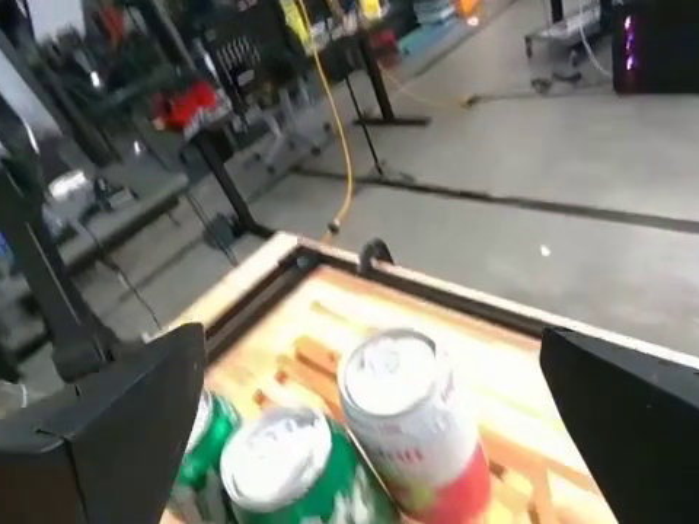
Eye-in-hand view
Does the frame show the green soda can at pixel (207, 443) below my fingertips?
Yes.
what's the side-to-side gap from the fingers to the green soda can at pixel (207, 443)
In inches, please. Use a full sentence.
The side-to-side move that centers the gripper on the green soda can at pixel (207, 443) is 3.2 inches to the left.
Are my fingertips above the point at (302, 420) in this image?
Yes.
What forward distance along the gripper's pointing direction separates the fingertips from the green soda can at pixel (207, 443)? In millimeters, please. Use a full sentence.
The gripper's remaining advance to be level with the green soda can at pixel (207, 443) is 104 millimeters.
